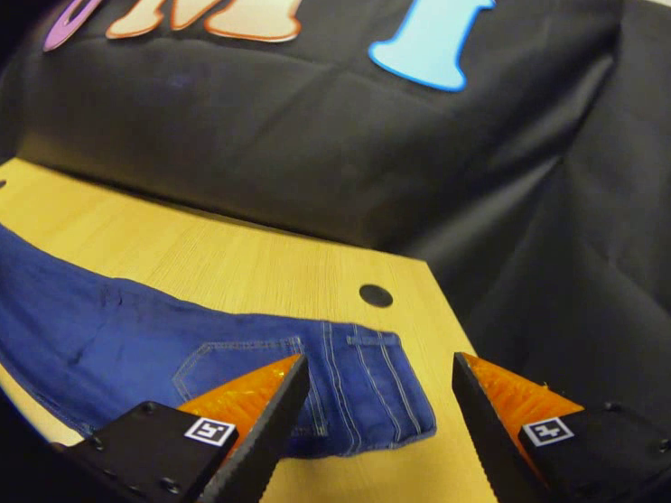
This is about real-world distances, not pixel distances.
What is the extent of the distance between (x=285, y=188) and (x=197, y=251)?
17.7cm

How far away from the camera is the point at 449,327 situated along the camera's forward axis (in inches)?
15.72

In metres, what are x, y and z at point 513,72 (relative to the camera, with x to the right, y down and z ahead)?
(0.285, -0.345, 0.322)

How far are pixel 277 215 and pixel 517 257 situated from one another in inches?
22.32

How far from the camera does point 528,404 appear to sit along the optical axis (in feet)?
0.253

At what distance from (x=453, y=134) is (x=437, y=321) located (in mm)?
345

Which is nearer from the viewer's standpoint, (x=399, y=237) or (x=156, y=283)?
(x=156, y=283)

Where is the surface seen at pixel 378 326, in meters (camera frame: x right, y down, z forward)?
(0.055, 0.114, 0.367)

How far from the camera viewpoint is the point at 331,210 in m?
0.481

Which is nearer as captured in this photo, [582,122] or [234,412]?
[234,412]

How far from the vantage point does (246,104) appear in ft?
1.121

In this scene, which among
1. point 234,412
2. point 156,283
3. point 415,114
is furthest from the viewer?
point 415,114

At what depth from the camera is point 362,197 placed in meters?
0.469

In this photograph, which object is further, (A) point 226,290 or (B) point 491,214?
(B) point 491,214

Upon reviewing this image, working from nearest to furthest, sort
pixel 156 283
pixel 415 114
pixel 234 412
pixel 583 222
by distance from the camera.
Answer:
pixel 234 412 → pixel 156 283 → pixel 415 114 → pixel 583 222

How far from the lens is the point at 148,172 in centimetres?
39.5

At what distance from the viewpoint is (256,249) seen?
1.425ft

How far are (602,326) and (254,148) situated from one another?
792mm

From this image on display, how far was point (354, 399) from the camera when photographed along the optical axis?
0.810 ft

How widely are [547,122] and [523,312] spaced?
0.532 meters

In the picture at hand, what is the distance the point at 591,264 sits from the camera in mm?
446

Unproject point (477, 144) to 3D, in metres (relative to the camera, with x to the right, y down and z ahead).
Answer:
(0.240, -0.212, 0.420)

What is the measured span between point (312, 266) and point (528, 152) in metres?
0.478
